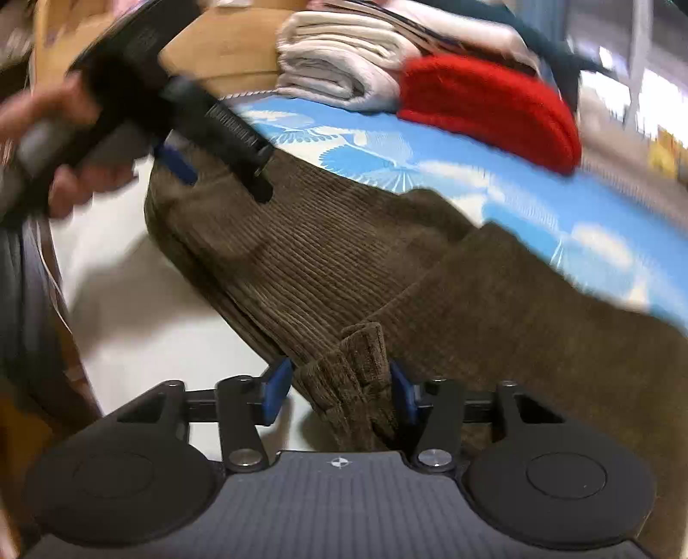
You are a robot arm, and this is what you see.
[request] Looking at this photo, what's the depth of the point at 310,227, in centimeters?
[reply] 29.2 centimeters
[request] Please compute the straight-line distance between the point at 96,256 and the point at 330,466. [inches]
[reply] 12.8 inches
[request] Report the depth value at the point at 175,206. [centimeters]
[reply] 27.7 centimeters
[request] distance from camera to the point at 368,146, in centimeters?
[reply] 59.0 centimeters
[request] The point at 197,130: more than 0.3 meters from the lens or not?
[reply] No
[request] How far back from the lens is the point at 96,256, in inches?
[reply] 10.0 inches
